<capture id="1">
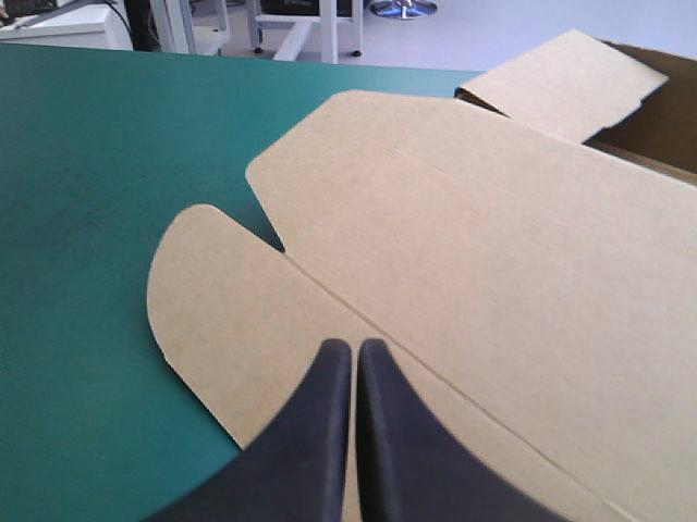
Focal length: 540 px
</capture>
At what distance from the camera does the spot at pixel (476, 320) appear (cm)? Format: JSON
{"answer_cm": 30}

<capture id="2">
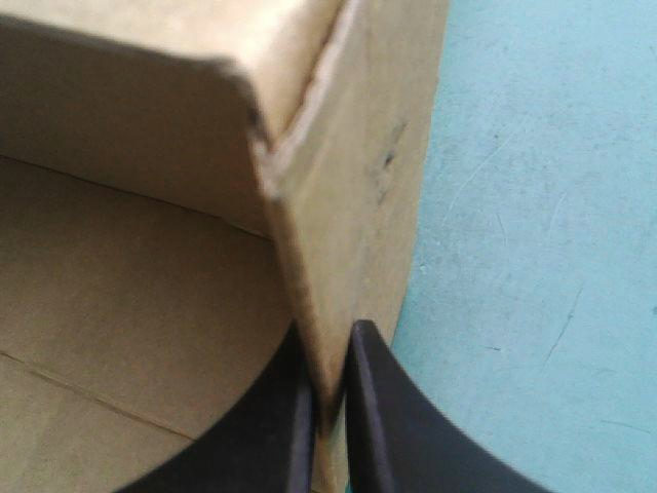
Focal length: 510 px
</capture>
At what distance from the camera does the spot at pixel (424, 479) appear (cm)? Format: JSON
{"answer_cm": 6}

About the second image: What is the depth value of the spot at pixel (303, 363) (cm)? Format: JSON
{"answer_cm": 10}

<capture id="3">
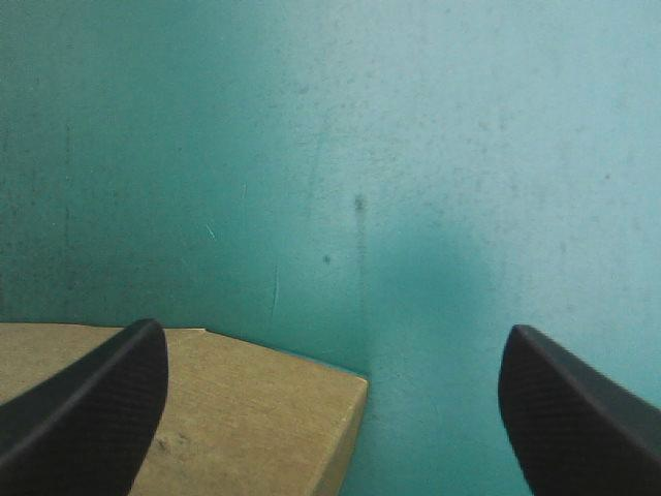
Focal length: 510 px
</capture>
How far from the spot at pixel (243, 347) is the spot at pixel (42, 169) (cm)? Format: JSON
{"answer_cm": 18}

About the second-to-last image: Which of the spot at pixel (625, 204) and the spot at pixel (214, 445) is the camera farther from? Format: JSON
{"answer": "spot at pixel (625, 204)"}

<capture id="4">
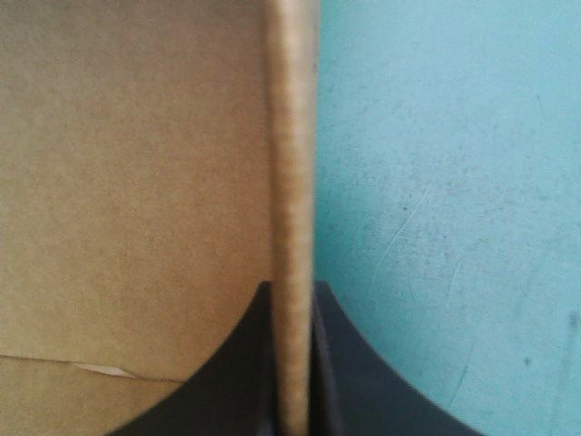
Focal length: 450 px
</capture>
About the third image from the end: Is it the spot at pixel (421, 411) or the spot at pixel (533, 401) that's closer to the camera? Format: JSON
{"answer": "spot at pixel (421, 411)"}

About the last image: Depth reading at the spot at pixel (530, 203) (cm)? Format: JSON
{"answer_cm": 30}

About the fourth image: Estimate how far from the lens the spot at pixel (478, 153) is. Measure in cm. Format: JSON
{"answer_cm": 31}

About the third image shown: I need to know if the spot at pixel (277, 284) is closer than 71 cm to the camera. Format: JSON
{"answer": true}

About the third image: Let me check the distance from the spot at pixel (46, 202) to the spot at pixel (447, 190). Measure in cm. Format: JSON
{"answer_cm": 26}

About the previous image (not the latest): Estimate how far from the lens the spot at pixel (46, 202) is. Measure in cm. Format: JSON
{"answer_cm": 34}

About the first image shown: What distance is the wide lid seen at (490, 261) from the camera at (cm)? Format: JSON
{"answer_cm": 32}

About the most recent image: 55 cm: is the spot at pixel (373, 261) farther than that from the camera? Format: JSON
{"answer": false}

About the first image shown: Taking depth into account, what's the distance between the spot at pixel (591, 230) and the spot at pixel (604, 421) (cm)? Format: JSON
{"answer_cm": 11}

